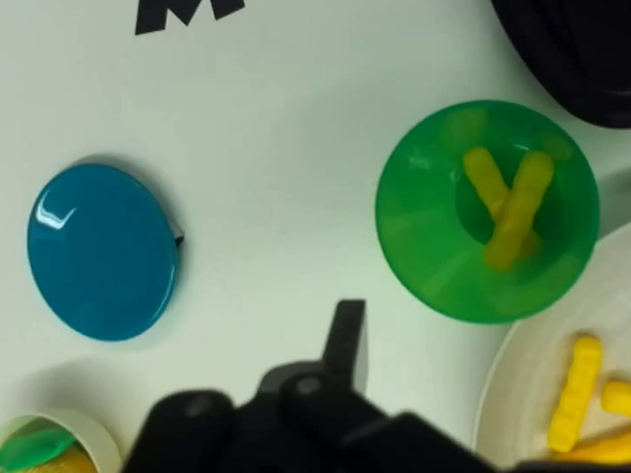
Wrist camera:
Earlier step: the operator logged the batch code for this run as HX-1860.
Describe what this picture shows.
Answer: A dark gripper is over a white surface with a green bowl holding yellow sticks, a round blue object, a pale dish with more yellow pieces, a small pale cup and part of a black object.
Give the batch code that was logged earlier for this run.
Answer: The logged batch code was HX-1860.
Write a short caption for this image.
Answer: Yellow sticks in a green bowl
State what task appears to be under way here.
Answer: The task seems to be moving or sorting yellow stick-shaped pieces between containers.
Say the depth of the small pale cup near (104, 436). I need it in millimetres.
Answer: 373 millimetres
Need depth of the black tray near (615, 91) from the camera. I need it in millimetres.
Answer: 233 millimetres
